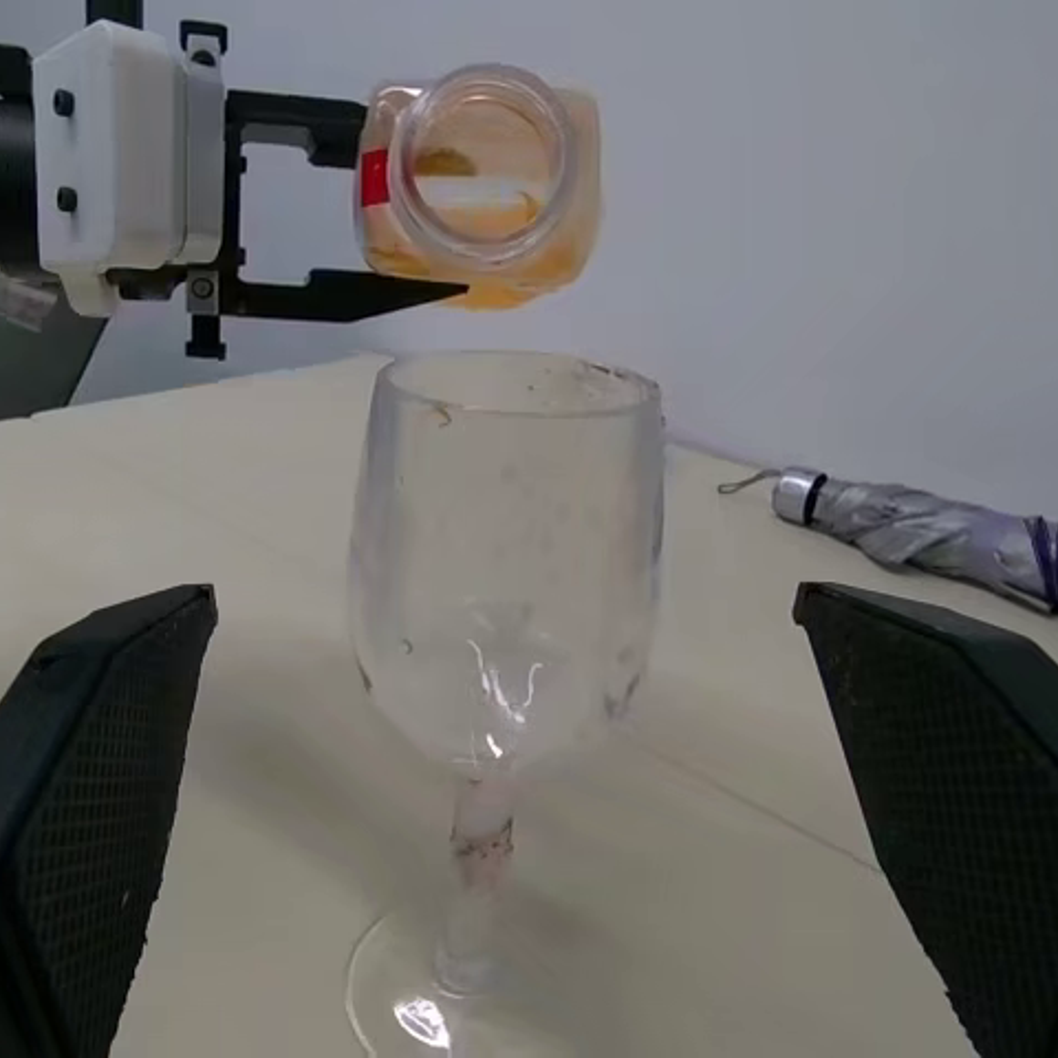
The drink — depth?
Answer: 219 mm
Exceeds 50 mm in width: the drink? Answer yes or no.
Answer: yes
